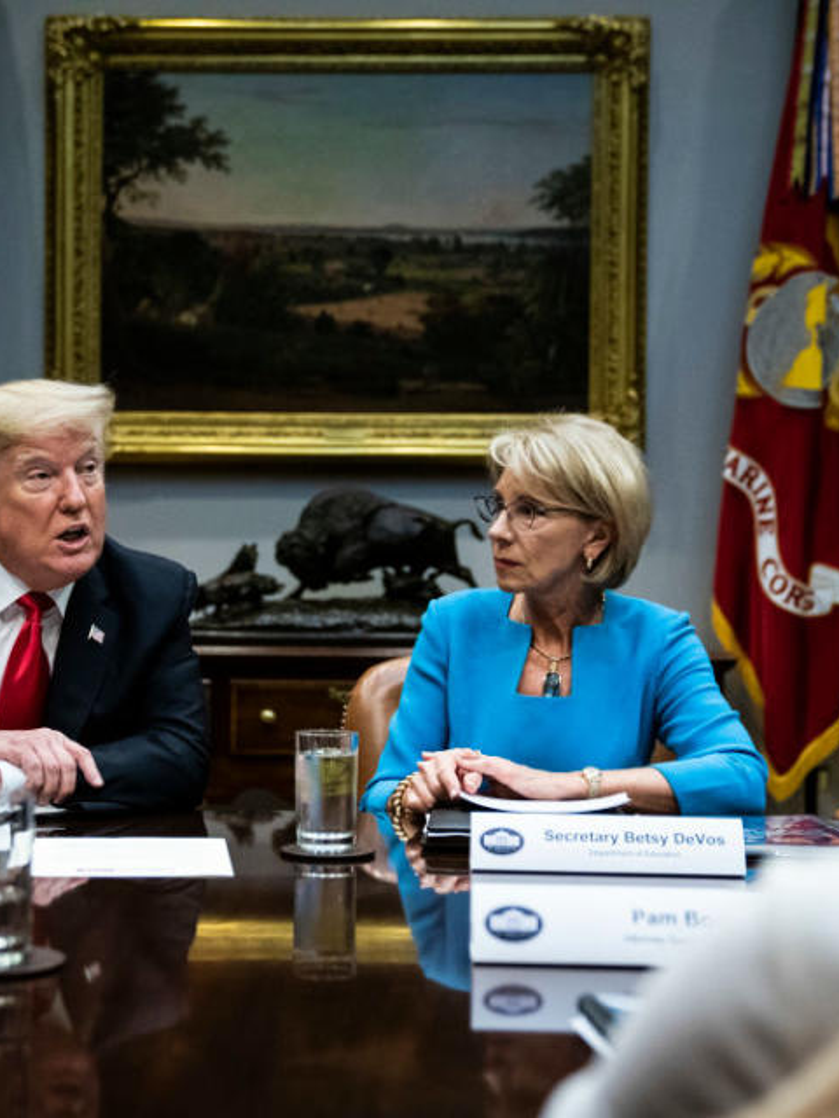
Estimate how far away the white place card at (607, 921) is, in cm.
157.9
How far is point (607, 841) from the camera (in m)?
1.96
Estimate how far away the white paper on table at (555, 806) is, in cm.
231.4
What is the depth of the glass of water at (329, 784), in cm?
220.7
